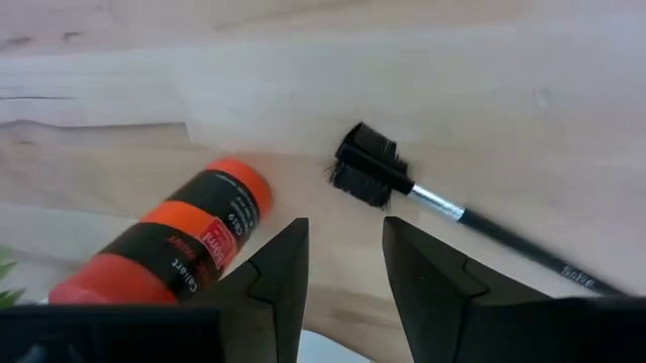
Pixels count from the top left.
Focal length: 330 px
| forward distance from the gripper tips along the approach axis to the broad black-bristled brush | 2 cm |
